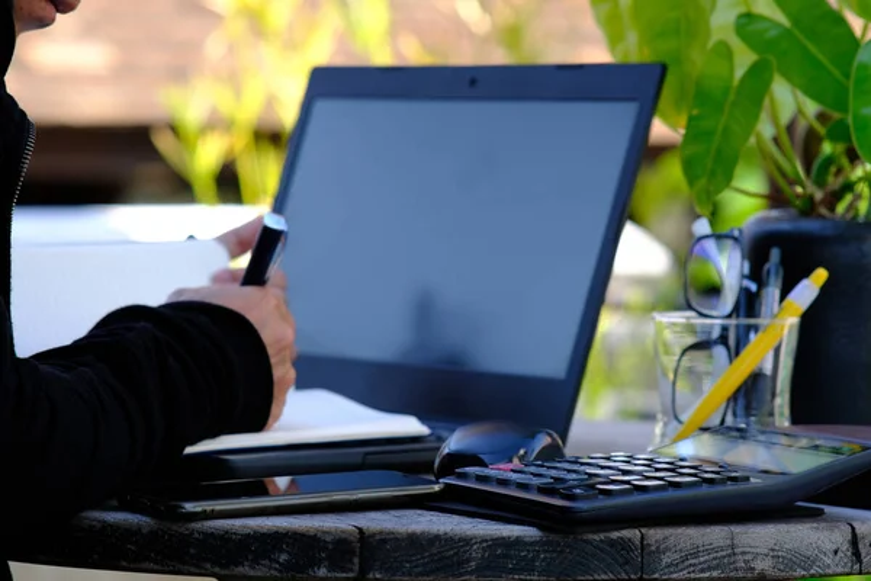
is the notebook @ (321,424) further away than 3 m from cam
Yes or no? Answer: no
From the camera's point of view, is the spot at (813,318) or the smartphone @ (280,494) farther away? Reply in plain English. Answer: The spot at (813,318) is farther.
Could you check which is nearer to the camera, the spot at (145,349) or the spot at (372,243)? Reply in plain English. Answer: I'd say the spot at (145,349).
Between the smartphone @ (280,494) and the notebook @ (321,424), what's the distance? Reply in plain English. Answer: Just about 0.17 m.
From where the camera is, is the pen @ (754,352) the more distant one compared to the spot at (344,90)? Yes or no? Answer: no
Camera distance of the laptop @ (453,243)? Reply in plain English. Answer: The camera is 1.56 m from the laptop @ (453,243).
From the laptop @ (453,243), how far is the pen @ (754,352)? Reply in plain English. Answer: Roughly 0.24 m in a straight line.
